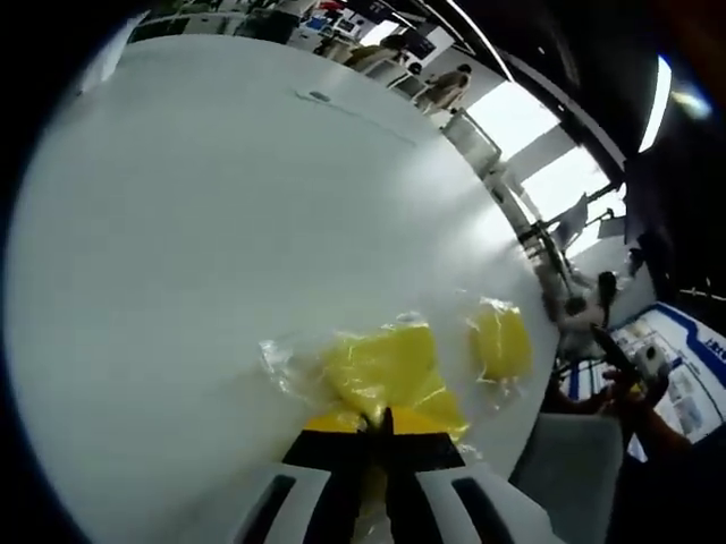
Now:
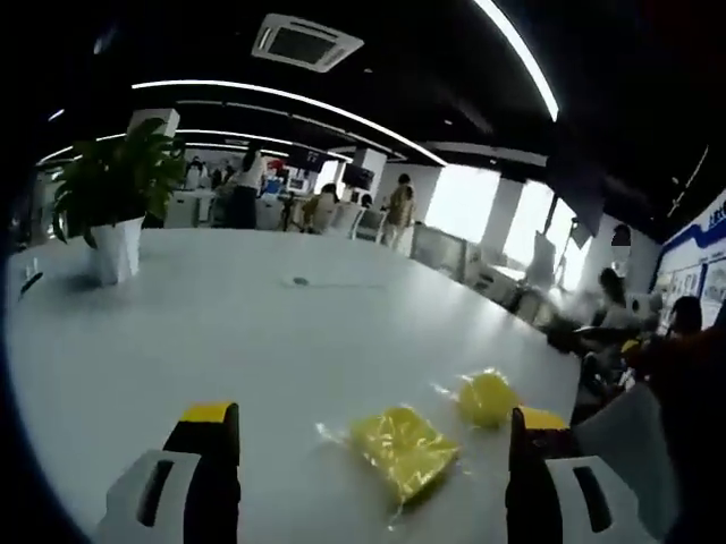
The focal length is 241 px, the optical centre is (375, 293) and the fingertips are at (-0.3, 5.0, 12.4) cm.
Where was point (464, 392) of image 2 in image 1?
[487, 325]
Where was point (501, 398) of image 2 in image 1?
[520, 351]
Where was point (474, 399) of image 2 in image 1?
[497, 343]
